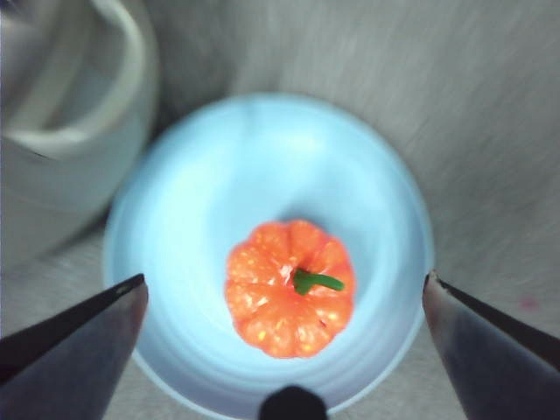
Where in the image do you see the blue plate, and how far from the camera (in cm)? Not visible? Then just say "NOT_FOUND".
(193, 184), 27.5cm
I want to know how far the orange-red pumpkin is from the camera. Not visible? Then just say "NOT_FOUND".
21.0cm
